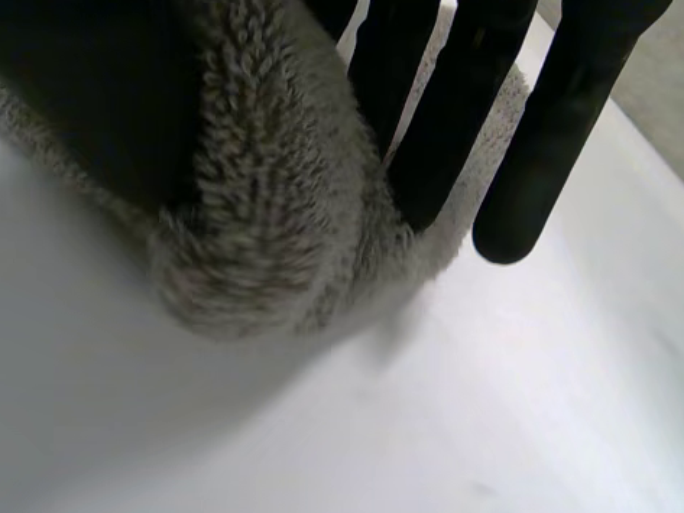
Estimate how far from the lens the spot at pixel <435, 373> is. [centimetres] Somewhere near 17.2 centimetres.
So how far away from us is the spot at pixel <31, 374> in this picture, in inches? Looks like 3.9 inches.
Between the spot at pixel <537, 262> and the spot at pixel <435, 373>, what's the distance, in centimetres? Roughly 10.9 centimetres.
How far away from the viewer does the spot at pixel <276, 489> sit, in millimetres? I'd say 119 millimetres.
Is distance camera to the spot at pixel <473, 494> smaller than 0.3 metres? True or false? True
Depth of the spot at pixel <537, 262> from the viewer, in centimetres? That's 25.7 centimetres.
